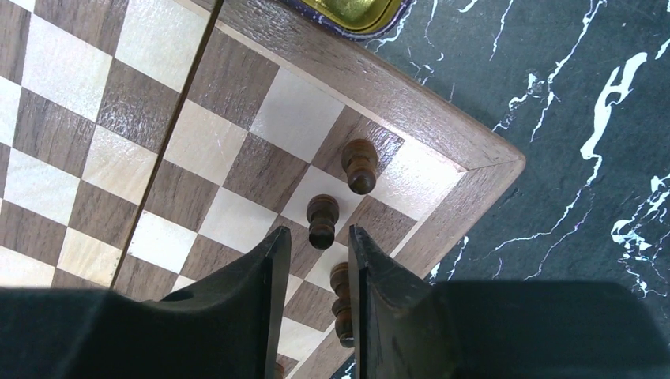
[request] Using depth, how far is the spot at 41,65 from the spot at 336,159 in centimeters? Round it.
[reply] 12 cm
[request] Where along the depth axis is the spot at 41,65, counting from the camera in centimeters? Round it.
[reply] 13 cm
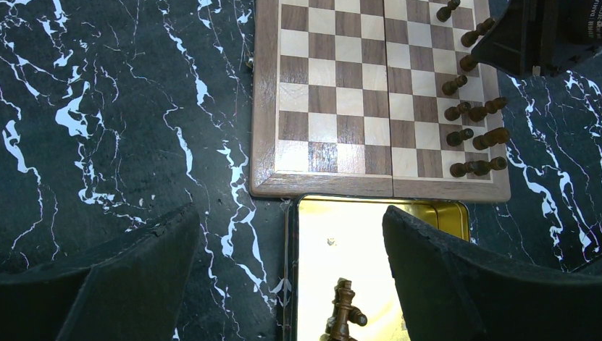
[request] Using depth, how far is the spot at 506,59 from the spot at 113,271 in centimeters? Round it.
[reply] 36 cm
[request] Where along the depth axis is the spot at 198,302, counting from the camera in centimeters? Round it.
[reply] 29 cm
